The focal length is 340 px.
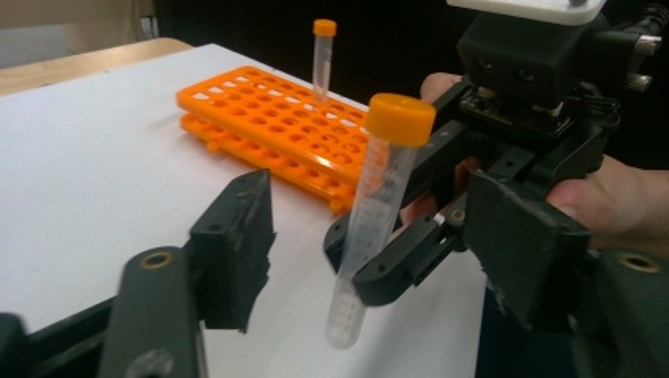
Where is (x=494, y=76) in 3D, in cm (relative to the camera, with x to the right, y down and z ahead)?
(6.7, -4.7, 14.2)

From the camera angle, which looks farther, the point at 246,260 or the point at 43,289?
the point at 43,289

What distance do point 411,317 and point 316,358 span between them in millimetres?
78

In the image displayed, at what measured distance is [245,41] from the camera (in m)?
1.282

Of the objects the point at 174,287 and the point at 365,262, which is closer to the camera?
the point at 174,287

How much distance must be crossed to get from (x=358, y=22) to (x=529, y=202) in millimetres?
1048

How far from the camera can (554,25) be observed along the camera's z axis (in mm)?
117

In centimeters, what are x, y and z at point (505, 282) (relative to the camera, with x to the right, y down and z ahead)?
(4.0, 2.2, 7.9)

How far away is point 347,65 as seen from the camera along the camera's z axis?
42.55 inches

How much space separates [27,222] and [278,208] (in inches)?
7.13

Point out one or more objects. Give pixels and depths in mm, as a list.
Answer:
- orange rack (276, 118): 331 mm

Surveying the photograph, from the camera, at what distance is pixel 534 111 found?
5.75 inches

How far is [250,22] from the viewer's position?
1.233 meters

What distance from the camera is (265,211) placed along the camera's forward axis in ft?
0.312

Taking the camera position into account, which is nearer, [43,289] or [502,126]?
[502,126]

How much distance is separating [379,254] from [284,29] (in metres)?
1.196

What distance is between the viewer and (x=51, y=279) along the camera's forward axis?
0.705ft

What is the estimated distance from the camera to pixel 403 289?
0.131 meters
